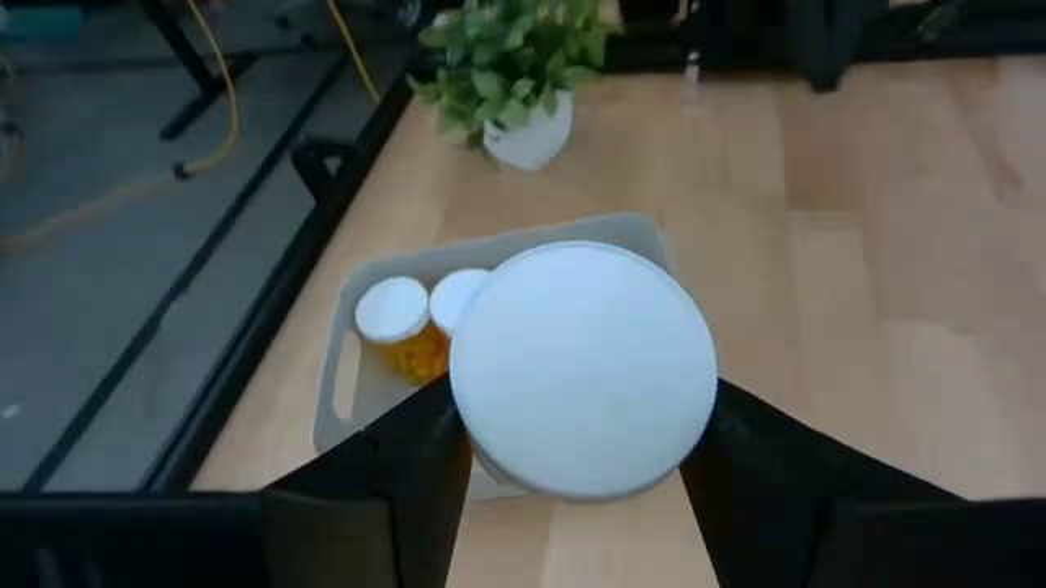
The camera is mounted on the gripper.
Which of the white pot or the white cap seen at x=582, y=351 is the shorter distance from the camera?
Looks like the white cap.

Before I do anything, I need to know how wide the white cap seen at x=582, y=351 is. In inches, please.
Something like 1.7 in.

